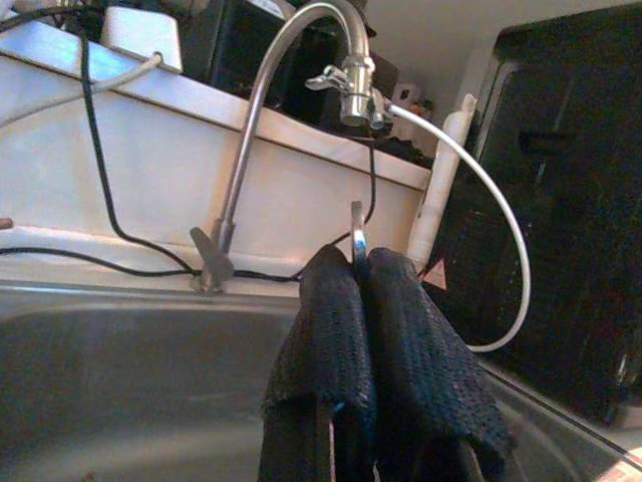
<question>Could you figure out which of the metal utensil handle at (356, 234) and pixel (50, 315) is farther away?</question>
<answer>Pixel (50, 315)</answer>
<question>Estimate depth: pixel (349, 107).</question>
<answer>About 0.328m</answer>
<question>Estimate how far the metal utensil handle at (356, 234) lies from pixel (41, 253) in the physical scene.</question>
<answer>About 0.449m</answer>
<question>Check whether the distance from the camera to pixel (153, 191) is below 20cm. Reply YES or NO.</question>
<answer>NO</answer>
